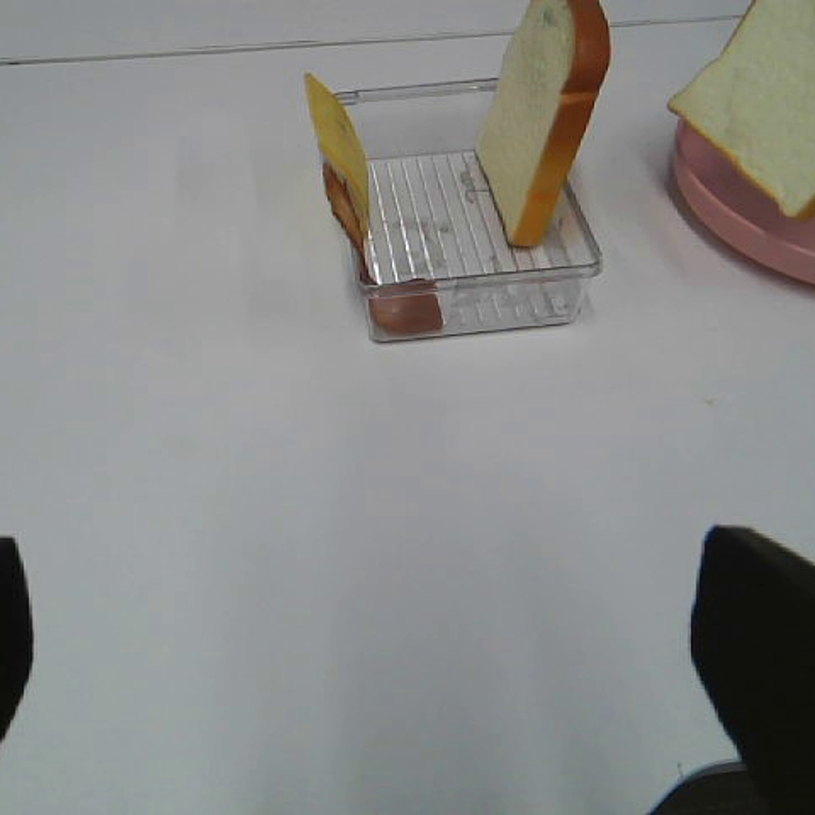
To reach the slice seen at (556,63), the hand has to go right.
To be level with the slice seen at (556,63), the gripper must still advance 39.2 cm.
Aligning the fingers with the slice seen at (556,63), as seen in the wrist camera, takes a vertical move of 6.6 cm up.
